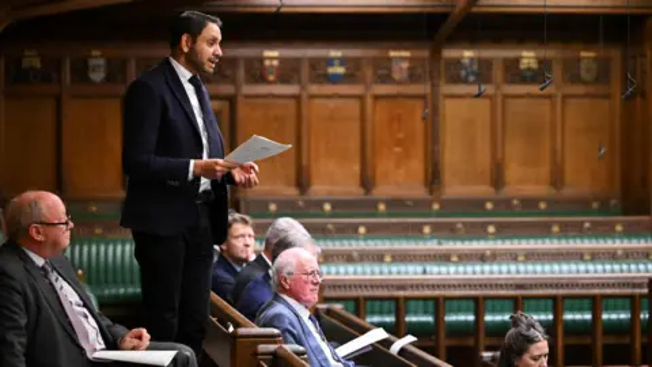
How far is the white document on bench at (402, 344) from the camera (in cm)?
1285.2
